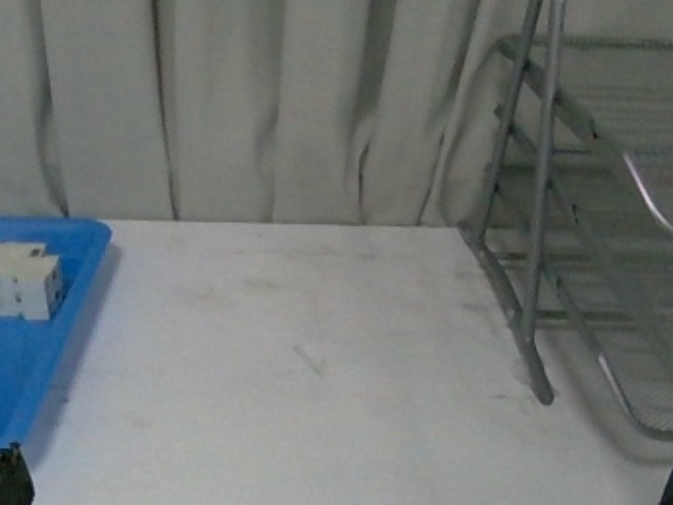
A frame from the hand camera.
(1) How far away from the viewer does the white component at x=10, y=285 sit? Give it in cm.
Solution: 56.6 centimeters
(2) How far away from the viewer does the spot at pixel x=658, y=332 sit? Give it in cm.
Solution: 42.7 centimeters
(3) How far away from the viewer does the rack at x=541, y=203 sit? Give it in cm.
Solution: 54.9 centimeters
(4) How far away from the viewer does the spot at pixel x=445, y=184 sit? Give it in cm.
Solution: 74.3 centimeters
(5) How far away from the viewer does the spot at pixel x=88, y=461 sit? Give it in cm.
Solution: 45.7 centimeters
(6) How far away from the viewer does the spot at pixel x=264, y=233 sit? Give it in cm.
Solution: 74.7 centimeters
